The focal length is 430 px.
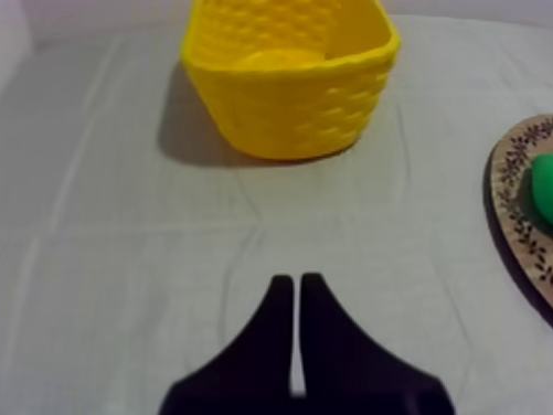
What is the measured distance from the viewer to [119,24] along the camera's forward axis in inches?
24.50

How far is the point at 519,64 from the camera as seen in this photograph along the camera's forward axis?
52.9cm

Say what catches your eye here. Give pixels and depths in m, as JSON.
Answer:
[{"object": "banana", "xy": [276, 55], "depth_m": 0.519}, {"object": "basket", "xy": [289, 94], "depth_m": 0.327}]

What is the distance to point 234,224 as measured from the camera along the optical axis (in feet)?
1.190

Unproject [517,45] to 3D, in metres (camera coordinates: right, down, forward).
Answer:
(0.381, -0.259, 0.565)

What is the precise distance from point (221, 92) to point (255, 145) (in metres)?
0.069

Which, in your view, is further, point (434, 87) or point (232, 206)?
point (434, 87)

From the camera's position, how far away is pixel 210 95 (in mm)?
348

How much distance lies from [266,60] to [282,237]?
0.879 ft

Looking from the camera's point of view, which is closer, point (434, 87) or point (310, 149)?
point (310, 149)

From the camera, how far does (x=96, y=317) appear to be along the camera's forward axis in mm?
308

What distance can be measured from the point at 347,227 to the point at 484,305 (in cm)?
13.0

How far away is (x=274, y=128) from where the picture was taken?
363 mm

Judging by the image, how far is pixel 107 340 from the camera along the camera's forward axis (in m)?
0.294

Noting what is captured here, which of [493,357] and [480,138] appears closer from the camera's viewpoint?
[493,357]

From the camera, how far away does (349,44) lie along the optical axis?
472 millimetres

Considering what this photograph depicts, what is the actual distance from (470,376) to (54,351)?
0.309 meters

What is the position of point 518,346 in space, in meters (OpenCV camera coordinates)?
(0.178, 0.102, 0.266)
